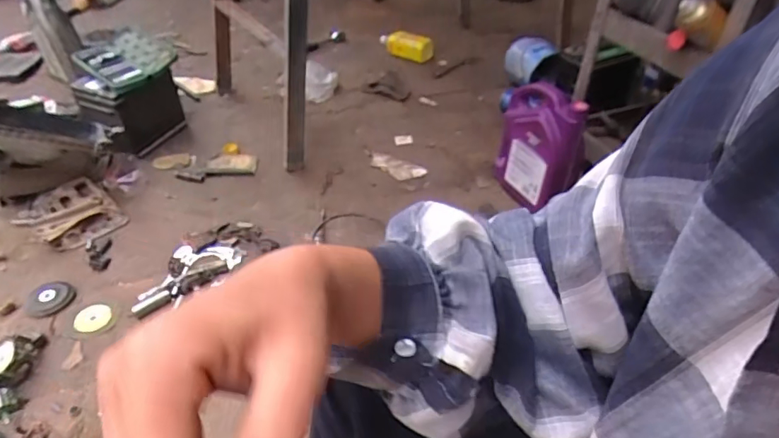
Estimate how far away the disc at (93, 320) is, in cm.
97.5
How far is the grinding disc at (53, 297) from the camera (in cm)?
99.5
